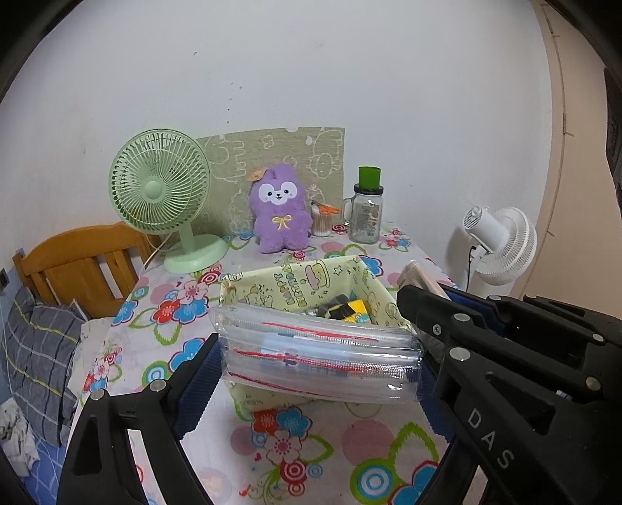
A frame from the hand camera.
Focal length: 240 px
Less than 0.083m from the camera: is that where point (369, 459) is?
nope
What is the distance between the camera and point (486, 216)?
0.586m
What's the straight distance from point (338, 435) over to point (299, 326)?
0.197m
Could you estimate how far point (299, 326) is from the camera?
0.104m
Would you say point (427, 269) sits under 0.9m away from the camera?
yep
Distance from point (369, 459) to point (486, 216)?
0.723m
